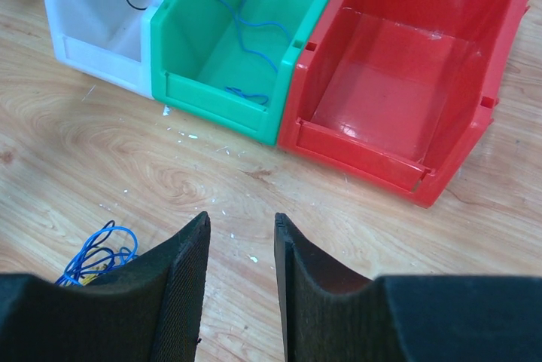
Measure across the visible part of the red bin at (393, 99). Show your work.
Physical size ≈ 12.1 cm
Edge pixels: (304, 48), (492, 109)
Apparent size = √((492 − 304)² + (109 − 48)²) = 198 px
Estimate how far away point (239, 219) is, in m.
0.27
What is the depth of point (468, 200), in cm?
24.8
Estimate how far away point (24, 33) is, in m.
0.38
